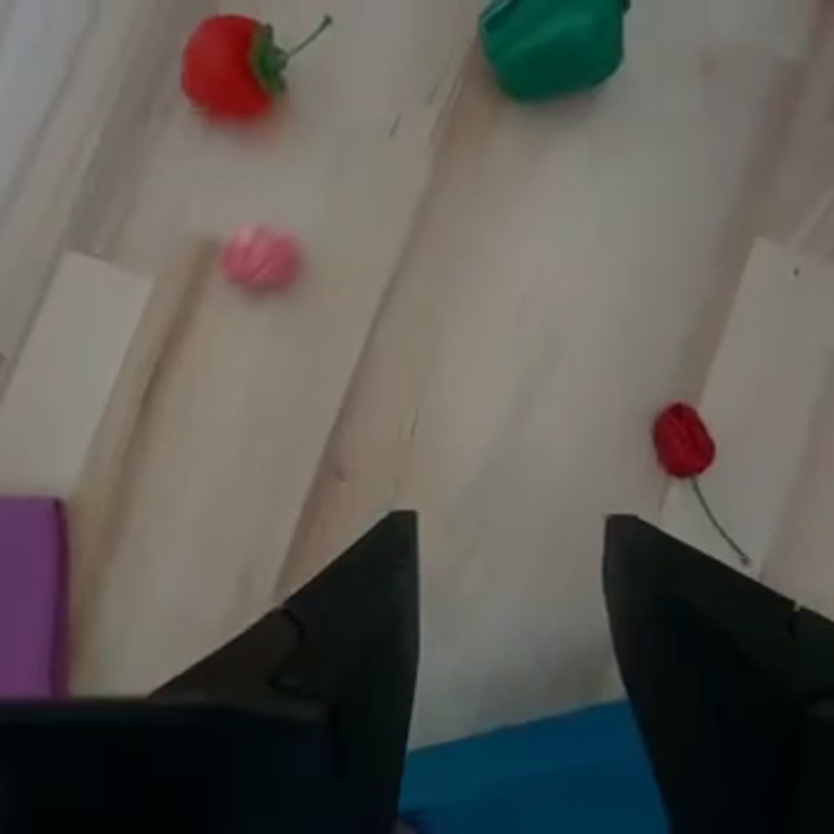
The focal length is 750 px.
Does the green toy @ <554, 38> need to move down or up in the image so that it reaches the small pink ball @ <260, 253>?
down

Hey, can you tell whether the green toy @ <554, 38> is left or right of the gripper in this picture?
right

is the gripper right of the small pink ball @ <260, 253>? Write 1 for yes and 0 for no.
1

